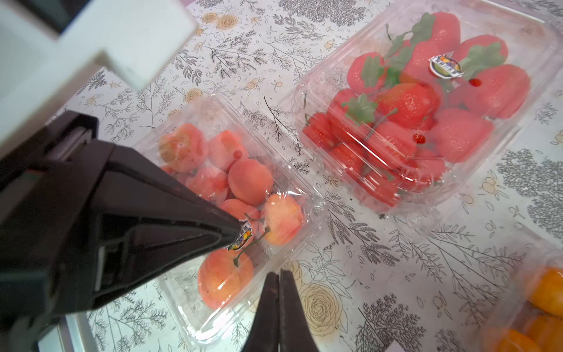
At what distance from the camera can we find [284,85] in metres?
0.286

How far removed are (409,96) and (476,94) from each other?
55 mm

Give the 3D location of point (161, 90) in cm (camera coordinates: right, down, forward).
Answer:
(-18.7, -12.1, 31.5)

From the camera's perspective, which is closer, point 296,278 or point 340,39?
point 296,278

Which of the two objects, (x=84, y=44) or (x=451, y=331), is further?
(x=451, y=331)

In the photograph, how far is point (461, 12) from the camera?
0.641 ft

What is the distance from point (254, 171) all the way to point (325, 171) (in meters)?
0.085

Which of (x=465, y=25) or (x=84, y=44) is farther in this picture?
(x=465, y=25)

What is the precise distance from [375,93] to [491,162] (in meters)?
0.146

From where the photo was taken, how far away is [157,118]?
0.294 meters

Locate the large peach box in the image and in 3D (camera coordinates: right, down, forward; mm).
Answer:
(227, 183), at (-49, 10, 193)

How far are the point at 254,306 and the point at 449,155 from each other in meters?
0.213

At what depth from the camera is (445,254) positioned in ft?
0.593

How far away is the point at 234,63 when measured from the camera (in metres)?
0.319

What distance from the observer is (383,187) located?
165 mm

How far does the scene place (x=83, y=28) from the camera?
0.203ft

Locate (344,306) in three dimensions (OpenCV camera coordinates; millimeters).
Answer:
(59, 112, 176)

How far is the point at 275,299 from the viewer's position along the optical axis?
0.075 meters
